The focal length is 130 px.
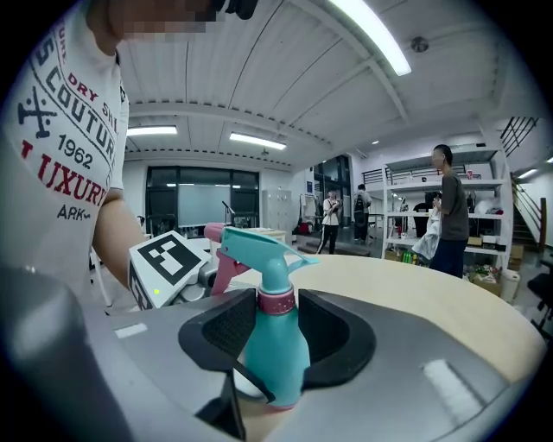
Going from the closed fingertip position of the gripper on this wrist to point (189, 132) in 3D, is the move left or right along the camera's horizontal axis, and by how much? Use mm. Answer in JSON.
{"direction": "left", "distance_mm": 1861}

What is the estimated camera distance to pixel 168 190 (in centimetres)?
308.7

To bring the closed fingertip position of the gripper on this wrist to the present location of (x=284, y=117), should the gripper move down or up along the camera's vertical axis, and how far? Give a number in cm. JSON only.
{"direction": "up", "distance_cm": 206.5}

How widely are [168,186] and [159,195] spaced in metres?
0.390

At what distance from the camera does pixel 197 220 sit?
3556 millimetres

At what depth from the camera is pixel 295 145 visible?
3.087 metres

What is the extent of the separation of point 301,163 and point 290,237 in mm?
2482

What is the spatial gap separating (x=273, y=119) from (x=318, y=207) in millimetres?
3533

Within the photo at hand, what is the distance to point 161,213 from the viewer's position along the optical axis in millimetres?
3030

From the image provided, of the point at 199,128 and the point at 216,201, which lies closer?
the point at 199,128

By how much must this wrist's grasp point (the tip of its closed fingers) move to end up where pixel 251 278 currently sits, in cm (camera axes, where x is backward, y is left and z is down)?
(-33.9, 8.5, 14.3)

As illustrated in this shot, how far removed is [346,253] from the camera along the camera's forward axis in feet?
8.808

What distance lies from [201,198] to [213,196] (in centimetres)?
36.8

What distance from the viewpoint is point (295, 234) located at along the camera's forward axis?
4.568 m

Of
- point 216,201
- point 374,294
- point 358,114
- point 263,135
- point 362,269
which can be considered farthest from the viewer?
point 216,201

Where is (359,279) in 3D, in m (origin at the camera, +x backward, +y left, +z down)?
(-0.387, -0.283, 0.191)

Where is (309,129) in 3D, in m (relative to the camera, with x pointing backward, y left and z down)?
(-2.404, -0.712, -2.045)

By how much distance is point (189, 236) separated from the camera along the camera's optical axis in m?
3.494

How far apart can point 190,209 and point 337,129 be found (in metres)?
4.330

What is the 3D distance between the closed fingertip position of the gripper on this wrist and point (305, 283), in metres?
0.348

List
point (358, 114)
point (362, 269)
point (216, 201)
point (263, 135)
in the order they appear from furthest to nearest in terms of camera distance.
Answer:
point (216, 201) > point (263, 135) > point (358, 114) > point (362, 269)

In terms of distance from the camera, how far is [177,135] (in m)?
2.157

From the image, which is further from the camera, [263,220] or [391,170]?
[263,220]

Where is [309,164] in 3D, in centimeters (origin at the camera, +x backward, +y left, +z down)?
(-379.4, -103.0, -185.7)

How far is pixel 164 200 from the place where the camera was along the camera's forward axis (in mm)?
3051

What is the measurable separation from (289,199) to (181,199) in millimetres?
3289

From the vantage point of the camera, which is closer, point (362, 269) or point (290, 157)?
point (362, 269)
